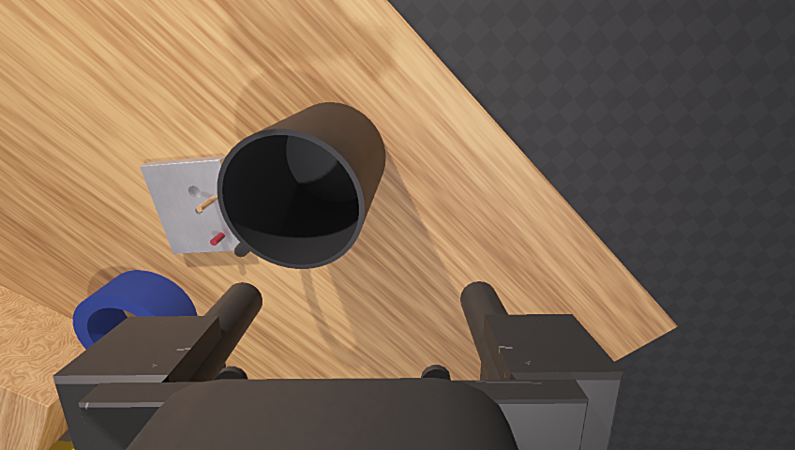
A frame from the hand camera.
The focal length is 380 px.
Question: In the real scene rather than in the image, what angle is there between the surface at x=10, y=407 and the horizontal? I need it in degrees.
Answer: Approx. 0°

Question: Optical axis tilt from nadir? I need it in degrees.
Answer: Approx. 25°

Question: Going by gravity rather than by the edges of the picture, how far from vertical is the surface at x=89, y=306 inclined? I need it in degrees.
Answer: Approx. 89°

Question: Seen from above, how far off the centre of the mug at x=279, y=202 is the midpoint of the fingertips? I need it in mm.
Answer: Approx. 70 mm

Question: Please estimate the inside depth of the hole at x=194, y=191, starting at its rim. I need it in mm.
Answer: Approx. 6 mm

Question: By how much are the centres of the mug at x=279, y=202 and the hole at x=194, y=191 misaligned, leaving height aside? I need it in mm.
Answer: Approx. 138 mm

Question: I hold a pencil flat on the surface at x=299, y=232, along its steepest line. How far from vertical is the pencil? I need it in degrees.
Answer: Approx. 0°

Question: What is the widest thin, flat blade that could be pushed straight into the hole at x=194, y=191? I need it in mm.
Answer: Approx. 12 mm

